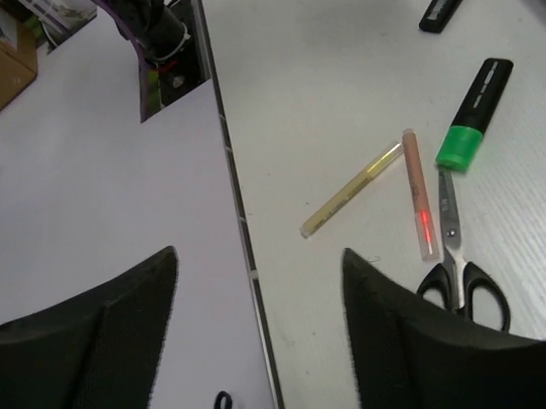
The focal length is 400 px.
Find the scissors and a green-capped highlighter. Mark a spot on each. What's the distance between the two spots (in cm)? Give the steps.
Scissors: pixel (456, 278), depth ≈ 29.2 cm
Green-capped highlighter: pixel (462, 140), depth ≈ 31.7 cm
Difference in the image plane ≈ 10.9 cm
Depth difference = 31.7 - 29.2 = 2.5 cm
Distance = √(difference in the image plane² + depth difference²) = √(10.9² + 2.5²) = 11.2 cm
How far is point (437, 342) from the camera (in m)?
0.066
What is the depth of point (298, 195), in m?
0.390
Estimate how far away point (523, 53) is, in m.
0.335
